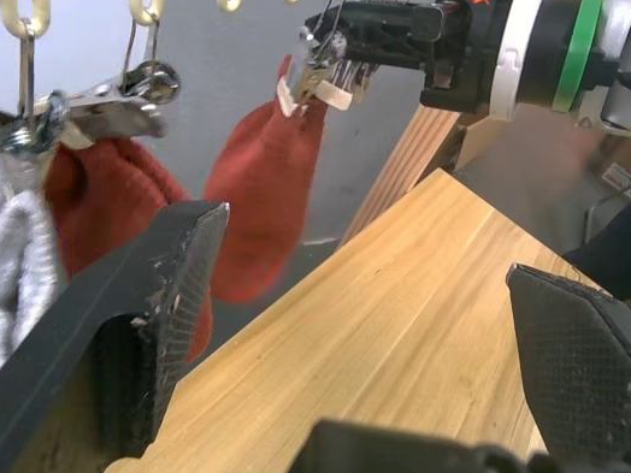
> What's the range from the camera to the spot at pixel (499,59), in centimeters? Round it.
19 cm
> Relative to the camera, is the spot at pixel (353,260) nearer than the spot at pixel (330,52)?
no
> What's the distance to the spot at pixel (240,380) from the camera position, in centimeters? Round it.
36 cm
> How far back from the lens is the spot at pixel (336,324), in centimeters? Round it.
42 cm
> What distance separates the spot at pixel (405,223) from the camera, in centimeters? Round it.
54 cm
